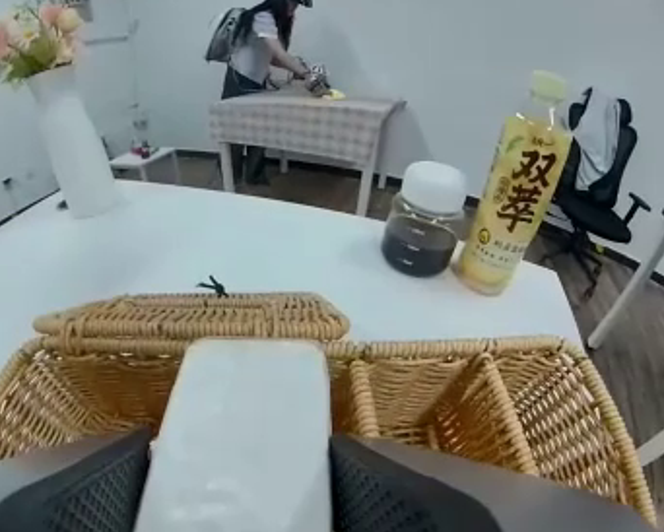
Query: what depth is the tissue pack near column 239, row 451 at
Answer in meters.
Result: 0.073 m.
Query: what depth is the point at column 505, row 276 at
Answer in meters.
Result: 0.288 m.
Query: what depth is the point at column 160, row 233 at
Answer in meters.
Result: 0.326 m.
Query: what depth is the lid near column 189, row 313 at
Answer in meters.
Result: 0.140 m.
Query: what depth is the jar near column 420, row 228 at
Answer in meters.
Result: 0.279 m.
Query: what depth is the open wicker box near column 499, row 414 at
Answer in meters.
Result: 0.118 m.
